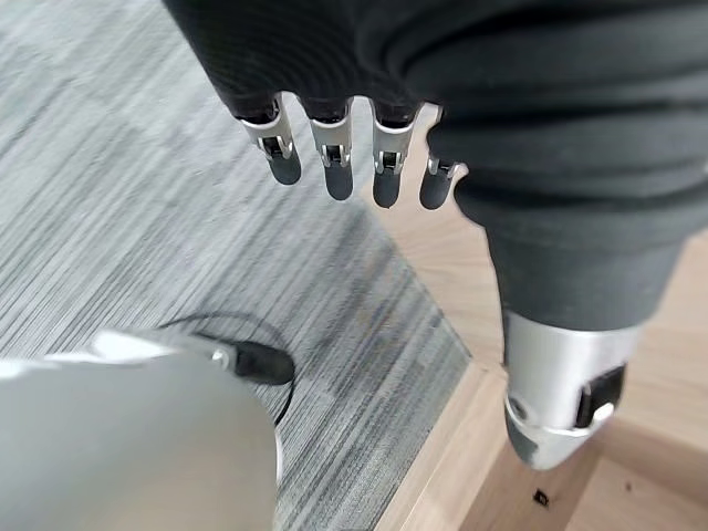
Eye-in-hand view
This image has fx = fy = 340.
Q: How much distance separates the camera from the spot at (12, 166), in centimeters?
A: 49.0 centimeters
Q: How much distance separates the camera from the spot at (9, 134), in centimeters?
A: 49.0 centimeters
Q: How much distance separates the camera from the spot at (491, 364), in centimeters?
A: 57.2 centimeters
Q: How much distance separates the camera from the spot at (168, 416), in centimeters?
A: 18.1 centimeters
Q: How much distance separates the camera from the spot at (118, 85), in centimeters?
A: 52.9 centimeters
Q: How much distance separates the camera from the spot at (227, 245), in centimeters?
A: 56.6 centimeters
